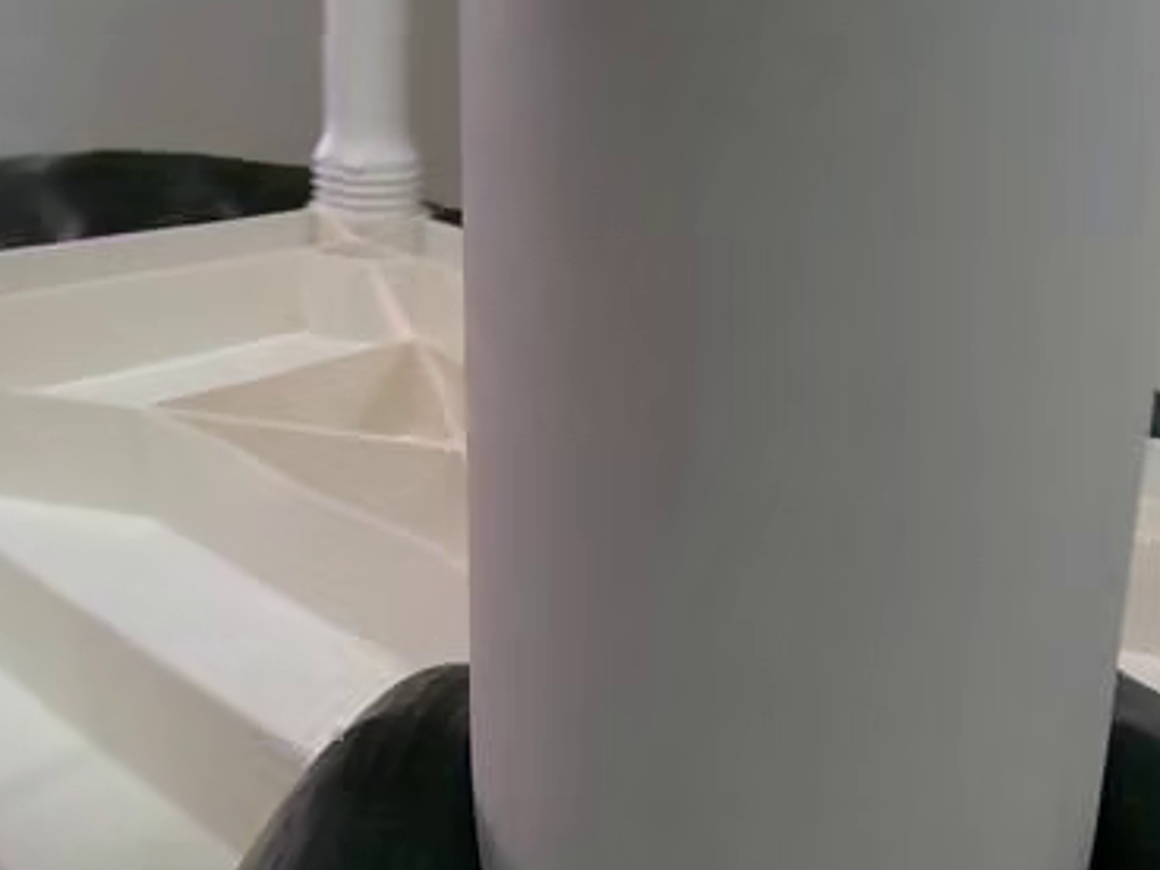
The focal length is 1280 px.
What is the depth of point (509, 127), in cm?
6.2
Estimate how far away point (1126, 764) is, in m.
0.071
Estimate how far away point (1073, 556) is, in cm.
6.2
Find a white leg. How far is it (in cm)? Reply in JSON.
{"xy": [824, 102], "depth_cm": 5.4}
